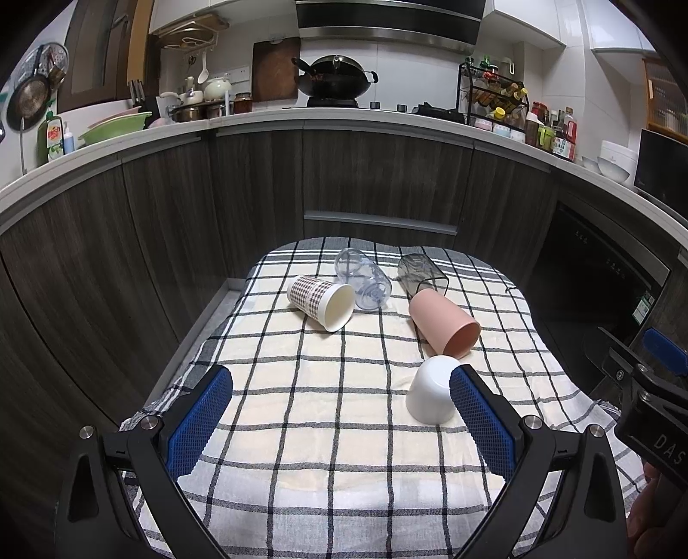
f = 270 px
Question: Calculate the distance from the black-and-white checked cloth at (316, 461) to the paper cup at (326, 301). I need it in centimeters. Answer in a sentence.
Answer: Between the black-and-white checked cloth at (316, 461) and the paper cup at (326, 301), the distance is 20.8 cm.

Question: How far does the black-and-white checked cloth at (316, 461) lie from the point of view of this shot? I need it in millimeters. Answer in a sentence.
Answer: The camera sees the black-and-white checked cloth at (316, 461) at a depth of 237 mm.

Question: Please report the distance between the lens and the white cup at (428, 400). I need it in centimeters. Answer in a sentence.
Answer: The white cup at (428, 400) appears at a camera distance of 25.7 cm.

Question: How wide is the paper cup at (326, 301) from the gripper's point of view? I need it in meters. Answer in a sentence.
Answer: The paper cup at (326, 301) is approximately 0.060 m in width.

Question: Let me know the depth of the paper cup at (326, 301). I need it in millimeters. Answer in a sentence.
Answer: Relative to the camera, the paper cup at (326, 301) sits at a depth of 364 mm.

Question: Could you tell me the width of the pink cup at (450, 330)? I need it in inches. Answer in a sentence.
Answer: Measured across, the pink cup at (450, 330) comes to 2.6 in.

